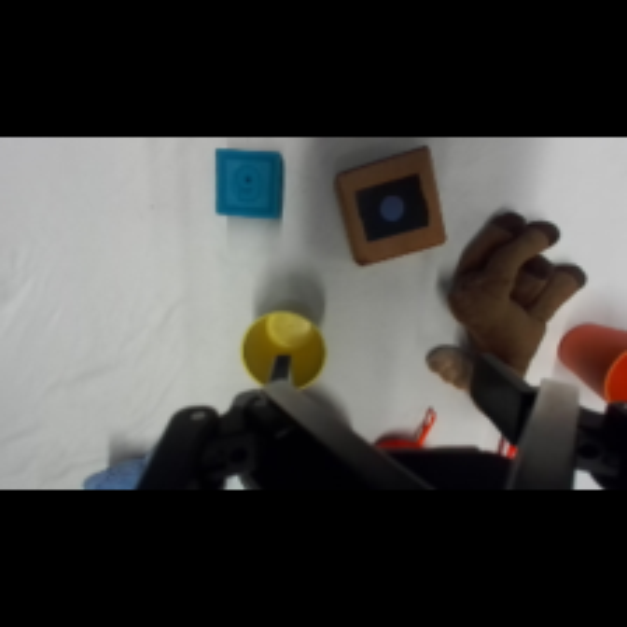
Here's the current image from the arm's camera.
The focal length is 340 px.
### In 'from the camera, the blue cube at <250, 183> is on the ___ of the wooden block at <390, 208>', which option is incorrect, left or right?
Right.

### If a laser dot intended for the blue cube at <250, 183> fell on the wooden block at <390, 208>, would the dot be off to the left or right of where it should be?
Right.

